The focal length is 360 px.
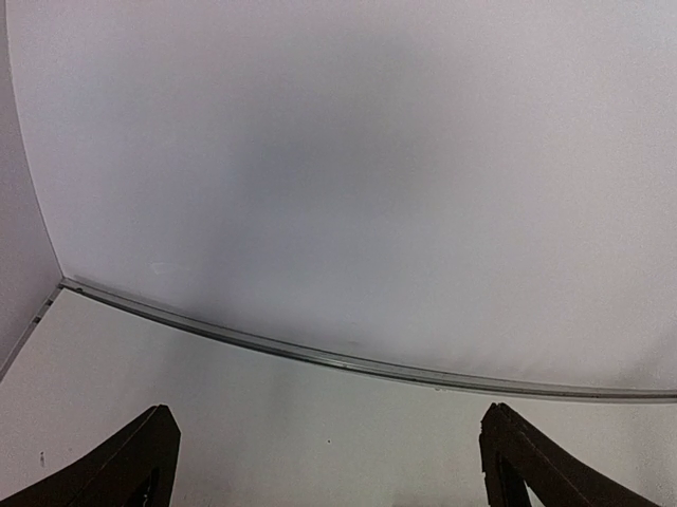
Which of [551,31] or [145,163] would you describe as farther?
[145,163]

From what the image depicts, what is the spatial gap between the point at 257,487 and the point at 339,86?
1.092 ft

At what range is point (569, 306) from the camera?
333 mm

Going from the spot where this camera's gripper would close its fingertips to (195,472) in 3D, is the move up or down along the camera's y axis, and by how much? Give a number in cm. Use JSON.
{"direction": "down", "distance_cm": 14.8}

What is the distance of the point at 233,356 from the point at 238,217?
157 millimetres

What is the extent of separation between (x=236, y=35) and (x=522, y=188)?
242mm

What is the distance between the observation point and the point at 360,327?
38.1cm

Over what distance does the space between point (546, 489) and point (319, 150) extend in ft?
0.805

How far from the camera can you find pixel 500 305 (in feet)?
1.118

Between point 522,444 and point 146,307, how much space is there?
421 millimetres

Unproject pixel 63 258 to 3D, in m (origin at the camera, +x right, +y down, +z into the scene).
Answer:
(-0.334, 0.013, 0.371)

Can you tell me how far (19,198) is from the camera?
11.25 inches

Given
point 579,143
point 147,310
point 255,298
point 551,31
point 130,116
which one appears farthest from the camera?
point 147,310

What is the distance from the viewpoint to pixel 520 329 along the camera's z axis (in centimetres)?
36.0

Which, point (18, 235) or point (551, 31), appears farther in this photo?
point (18, 235)

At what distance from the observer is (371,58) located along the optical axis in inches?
8.40

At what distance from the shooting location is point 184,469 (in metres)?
0.263

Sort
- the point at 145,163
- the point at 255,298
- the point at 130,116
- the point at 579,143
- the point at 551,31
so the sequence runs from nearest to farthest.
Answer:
1. the point at 551,31
2. the point at 579,143
3. the point at 130,116
4. the point at 145,163
5. the point at 255,298

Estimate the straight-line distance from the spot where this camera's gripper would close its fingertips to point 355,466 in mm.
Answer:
261

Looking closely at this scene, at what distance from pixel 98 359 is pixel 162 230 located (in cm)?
15.9

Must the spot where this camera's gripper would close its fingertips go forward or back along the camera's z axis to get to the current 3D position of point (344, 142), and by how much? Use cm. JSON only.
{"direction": "forward", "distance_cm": 16.0}

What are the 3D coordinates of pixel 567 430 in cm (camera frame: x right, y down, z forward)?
(31.4, 24.0, 35.8)

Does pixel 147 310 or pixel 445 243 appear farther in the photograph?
pixel 147 310

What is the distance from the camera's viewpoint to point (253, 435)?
30.5cm

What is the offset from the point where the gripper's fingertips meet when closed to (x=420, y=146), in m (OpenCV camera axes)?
(0.067, -0.126, 0.156)

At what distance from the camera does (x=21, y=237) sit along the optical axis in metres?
0.302

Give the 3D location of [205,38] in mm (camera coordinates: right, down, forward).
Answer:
(-85, -145, 211)
